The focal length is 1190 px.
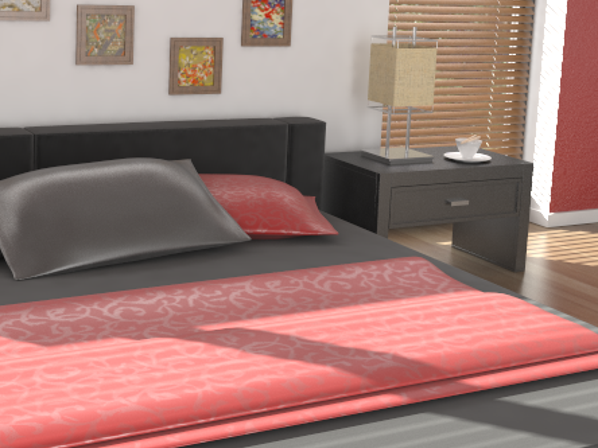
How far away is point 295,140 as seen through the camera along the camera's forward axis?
167 inches

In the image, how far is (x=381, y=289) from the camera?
121 inches

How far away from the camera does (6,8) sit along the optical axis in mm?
3795

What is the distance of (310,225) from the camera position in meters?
3.62

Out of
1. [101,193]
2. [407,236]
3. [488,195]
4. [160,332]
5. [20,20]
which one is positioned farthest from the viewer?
[407,236]

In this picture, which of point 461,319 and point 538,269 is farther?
point 538,269

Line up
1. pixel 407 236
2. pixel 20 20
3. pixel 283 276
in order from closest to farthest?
pixel 283 276
pixel 20 20
pixel 407 236

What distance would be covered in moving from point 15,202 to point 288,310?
34.2 inches

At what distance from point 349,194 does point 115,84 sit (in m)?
0.93

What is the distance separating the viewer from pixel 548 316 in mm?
2847

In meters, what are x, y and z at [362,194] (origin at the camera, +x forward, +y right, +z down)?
(4.24, 0.23, -0.11)

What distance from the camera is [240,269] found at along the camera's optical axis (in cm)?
329

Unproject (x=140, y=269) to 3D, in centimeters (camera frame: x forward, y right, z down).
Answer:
(324, -43, 12)

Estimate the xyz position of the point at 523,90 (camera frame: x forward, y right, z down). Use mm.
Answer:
(5318, 1007, -598)

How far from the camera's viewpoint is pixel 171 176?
3.47 m

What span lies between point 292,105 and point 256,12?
38 cm

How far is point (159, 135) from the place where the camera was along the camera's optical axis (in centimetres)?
396

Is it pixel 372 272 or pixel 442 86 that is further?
pixel 442 86

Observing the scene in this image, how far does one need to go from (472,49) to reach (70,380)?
3.24 metres

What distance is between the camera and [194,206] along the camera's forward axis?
135 inches

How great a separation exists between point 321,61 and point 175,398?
2.40m

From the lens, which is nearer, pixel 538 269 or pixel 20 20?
pixel 20 20

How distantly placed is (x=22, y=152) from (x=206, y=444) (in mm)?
1826
